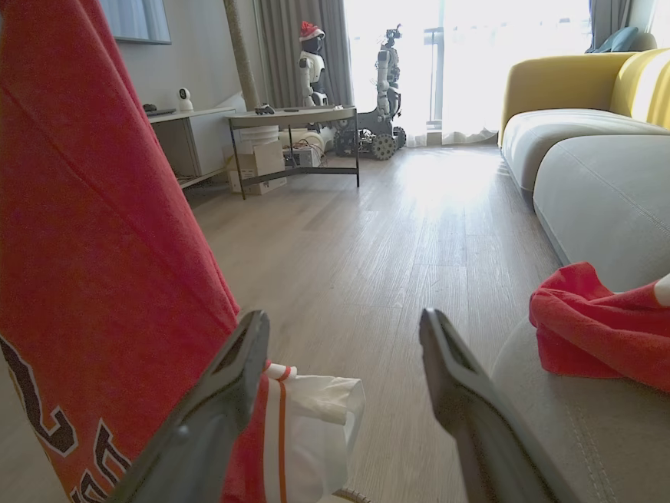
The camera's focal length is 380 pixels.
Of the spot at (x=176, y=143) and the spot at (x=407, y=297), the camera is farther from the spot at (x=176, y=143).
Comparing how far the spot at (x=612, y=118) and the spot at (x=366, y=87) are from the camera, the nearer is the spot at (x=612, y=118).
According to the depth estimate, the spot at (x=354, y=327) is 3.4 feet from the camera.
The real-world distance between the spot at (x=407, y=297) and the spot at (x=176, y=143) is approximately 5.8 feet.
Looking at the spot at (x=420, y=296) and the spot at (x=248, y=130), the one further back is the spot at (x=248, y=130).
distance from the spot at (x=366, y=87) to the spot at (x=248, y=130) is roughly 6.1 feet
